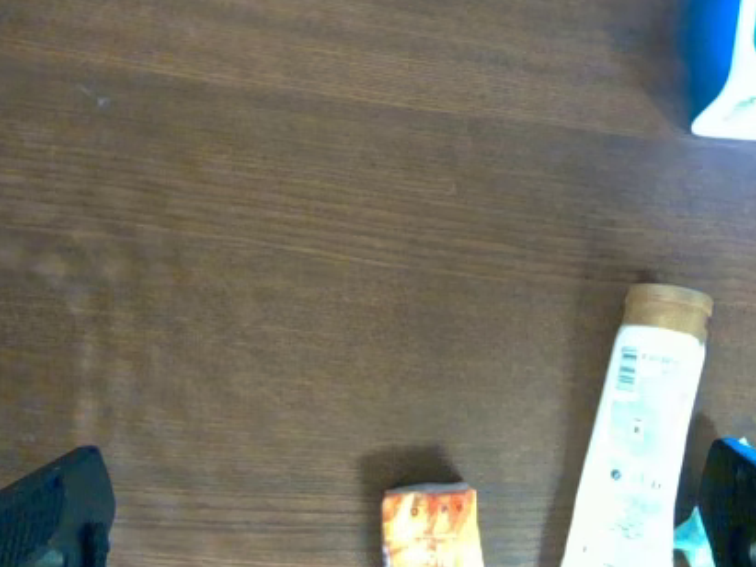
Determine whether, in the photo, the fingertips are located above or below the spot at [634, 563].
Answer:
Above
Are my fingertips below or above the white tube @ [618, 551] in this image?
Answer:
Above
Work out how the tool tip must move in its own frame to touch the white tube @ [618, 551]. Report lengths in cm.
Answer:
right by 12.0, down by 22.3 and forward by 16.2
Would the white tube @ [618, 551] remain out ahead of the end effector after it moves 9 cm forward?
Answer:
Yes
